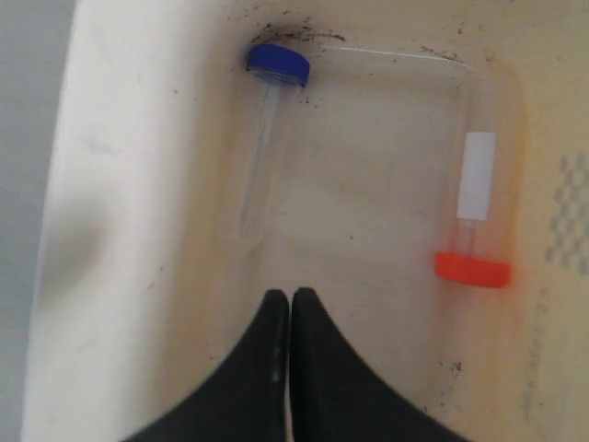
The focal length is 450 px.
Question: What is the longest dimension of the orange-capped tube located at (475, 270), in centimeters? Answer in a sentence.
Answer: The maximum extent of the orange-capped tube located at (475, 270) is roughly 11 cm.

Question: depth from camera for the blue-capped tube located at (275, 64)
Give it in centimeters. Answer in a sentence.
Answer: The blue-capped tube located at (275, 64) has a depth from the camera of 23 cm.

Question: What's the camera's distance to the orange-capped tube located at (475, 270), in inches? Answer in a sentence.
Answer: The camera is separated from the orange-capped tube located at (475, 270) by 9 in.

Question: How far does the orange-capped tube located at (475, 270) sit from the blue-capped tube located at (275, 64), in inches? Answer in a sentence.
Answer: The actual distance between the blue-capped tube located at (275, 64) and the orange-capped tube located at (475, 270) is close to 6 in.

